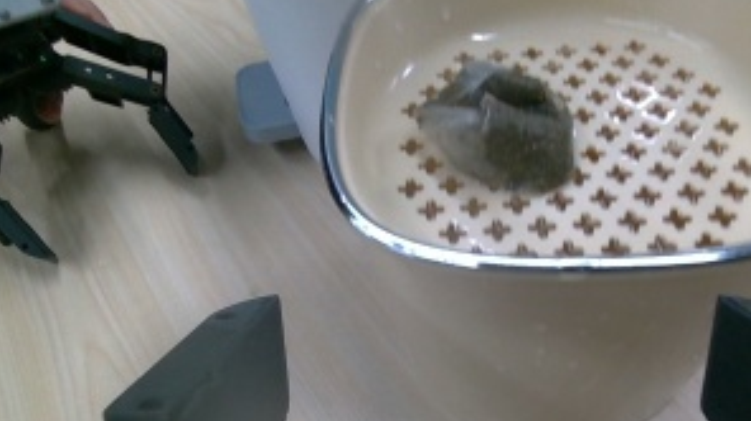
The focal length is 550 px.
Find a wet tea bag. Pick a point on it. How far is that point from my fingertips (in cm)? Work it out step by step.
Where the fingertips would meet: at (489, 323), depth ≈ 11.2 cm
Wet tea bag: at (496, 120), depth ≈ 15.5 cm
Forward = object depth - fingertip depth = 15.5 - 11.2 = 4.3 cm
Right of the fingertips ≈ 0.5 cm
Down from the fingertips ≈ -5.4 cm
Distance = sqrt(forward^2 + right^2 + down^2) = sqrt(4.3^2 + 0.5^2 + (-5.4)^2) = 6.9 cm
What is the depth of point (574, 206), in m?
0.161
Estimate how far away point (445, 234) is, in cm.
16.0
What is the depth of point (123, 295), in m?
0.283
